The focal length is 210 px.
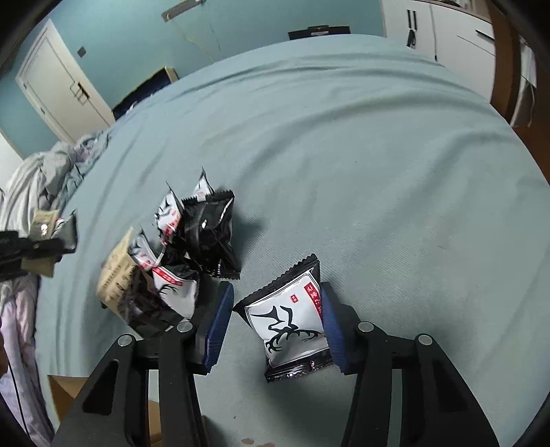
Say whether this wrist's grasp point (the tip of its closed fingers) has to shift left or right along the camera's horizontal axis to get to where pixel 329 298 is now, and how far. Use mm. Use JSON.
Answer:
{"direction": "right", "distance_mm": 26}

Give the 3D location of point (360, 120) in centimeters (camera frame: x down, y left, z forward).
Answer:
(-13.5, -10.3, 21.1)

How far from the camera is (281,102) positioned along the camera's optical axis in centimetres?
27.0

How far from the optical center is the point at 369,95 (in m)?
0.230

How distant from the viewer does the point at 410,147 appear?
0.176m

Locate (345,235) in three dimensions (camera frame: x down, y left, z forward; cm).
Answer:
(0.1, -5.5, 15.8)

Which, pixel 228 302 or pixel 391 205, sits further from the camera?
pixel 391 205

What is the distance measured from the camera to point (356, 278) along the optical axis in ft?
0.464

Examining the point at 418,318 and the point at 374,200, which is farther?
the point at 374,200

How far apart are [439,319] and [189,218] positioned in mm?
211

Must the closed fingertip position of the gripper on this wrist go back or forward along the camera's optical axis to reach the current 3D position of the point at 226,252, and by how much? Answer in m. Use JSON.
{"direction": "forward", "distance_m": 0.033}

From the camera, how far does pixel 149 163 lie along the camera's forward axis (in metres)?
0.300

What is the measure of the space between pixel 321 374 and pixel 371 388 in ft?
0.287

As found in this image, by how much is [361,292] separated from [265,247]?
0.083m

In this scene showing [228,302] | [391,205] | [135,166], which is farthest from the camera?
[135,166]

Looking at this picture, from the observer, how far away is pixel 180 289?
0.147 m

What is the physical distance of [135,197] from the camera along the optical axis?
0.873 feet

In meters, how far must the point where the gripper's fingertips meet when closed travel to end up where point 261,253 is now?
0.048

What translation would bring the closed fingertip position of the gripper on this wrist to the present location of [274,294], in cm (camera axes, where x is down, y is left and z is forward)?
(-0.3, 0.1, -1.3)

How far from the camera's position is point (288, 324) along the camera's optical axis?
4.39 inches

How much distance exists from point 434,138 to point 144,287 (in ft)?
1.091

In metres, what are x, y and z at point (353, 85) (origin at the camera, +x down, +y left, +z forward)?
(-0.231, -0.123, 0.253)

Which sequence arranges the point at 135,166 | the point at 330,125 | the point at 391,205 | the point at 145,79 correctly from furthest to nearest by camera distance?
1. the point at 145,79
2. the point at 135,166
3. the point at 330,125
4. the point at 391,205

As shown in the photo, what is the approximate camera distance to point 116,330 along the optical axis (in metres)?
0.174

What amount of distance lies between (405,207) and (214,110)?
0.335 metres

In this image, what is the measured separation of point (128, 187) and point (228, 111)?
0.689ft

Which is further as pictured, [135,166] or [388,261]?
[135,166]
